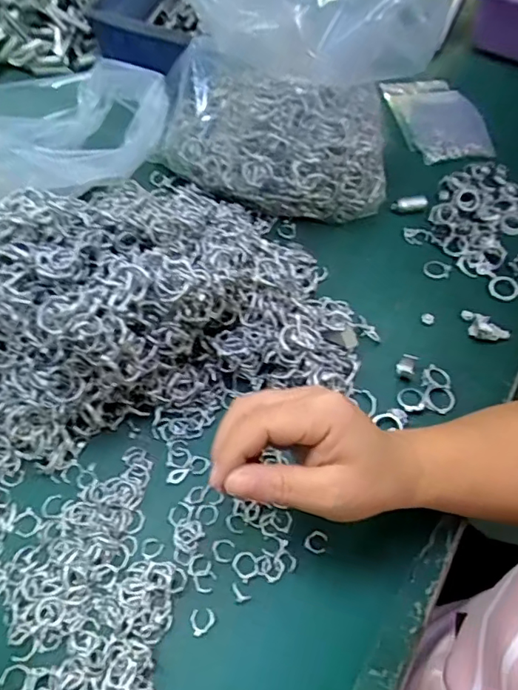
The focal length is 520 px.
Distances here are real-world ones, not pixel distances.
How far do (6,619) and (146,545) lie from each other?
0.307 feet

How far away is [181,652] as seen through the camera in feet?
1.018

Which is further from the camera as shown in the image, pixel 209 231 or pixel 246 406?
pixel 209 231

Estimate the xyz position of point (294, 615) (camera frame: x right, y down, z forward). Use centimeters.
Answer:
(2.3, 17.2, 32.5)

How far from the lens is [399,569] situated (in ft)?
1.111

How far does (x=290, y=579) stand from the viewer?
335 mm

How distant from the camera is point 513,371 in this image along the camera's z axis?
0.421 meters

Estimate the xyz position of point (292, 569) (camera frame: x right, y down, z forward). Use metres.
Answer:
(0.022, 0.147, 0.338)

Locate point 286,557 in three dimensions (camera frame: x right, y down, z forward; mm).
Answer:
(18, 141, 341)

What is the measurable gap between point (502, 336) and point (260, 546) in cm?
26.0

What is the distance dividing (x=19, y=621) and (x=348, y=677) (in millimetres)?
204

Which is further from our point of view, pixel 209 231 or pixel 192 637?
pixel 209 231

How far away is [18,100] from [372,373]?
0.361 m

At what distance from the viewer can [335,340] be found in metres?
0.416

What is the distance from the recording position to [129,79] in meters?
0.446

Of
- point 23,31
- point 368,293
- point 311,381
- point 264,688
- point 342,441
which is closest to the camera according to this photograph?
point 342,441

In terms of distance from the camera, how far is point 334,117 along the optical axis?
451 mm

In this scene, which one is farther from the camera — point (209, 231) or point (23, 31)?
point (23, 31)

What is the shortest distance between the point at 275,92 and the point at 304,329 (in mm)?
215

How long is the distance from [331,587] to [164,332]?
0.201 m

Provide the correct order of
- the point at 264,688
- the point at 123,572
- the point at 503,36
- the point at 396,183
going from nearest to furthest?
the point at 264,688 < the point at 123,572 < the point at 396,183 < the point at 503,36

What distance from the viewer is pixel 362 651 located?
31.4 cm

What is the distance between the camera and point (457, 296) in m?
0.458
